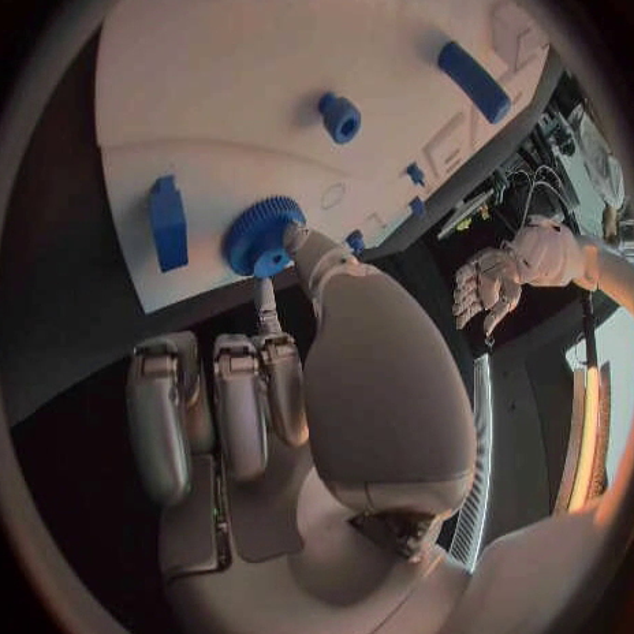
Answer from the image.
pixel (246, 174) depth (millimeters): 80
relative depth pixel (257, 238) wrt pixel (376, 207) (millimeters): -87
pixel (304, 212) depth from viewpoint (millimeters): 139
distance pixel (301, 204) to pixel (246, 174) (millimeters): 54
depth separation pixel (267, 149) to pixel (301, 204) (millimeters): 53
